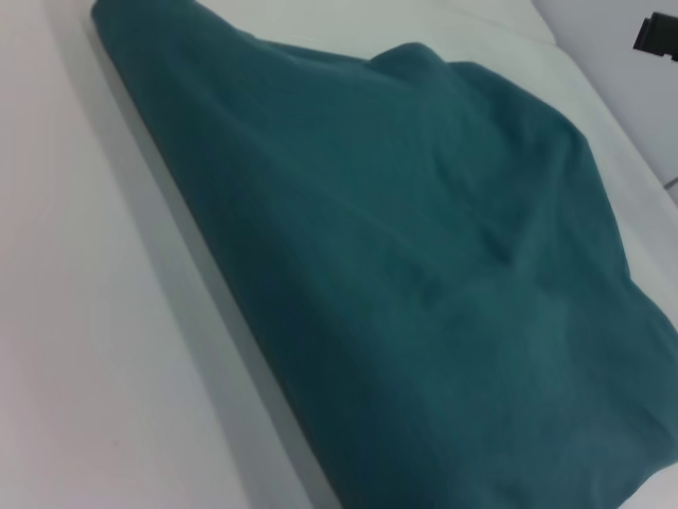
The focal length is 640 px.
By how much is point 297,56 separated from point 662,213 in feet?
1.480

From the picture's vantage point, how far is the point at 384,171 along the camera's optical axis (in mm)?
287

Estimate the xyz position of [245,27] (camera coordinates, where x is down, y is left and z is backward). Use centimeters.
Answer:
(-11.1, 4.2, -31.2)

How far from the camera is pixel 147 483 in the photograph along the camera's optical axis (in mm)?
163

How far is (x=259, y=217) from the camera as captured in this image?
21.4 cm

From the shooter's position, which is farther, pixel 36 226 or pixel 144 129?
pixel 144 129

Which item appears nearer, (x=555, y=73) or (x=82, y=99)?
(x=82, y=99)

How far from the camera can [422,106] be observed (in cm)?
33.0

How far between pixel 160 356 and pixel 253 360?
0.032 m

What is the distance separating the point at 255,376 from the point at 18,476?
7.4 cm

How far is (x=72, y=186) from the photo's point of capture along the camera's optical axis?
19.6cm

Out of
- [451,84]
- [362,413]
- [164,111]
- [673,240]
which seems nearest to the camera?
[362,413]

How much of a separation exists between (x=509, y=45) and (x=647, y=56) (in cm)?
18.9

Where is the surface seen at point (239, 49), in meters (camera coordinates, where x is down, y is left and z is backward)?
(-0.083, 0.036, -0.256)

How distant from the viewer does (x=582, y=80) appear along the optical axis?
27.41 inches

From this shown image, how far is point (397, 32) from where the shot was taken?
1.426ft

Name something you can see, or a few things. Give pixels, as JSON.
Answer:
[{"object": "fabric", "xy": [424, 276]}]

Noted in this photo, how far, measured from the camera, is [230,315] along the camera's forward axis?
8.20 inches
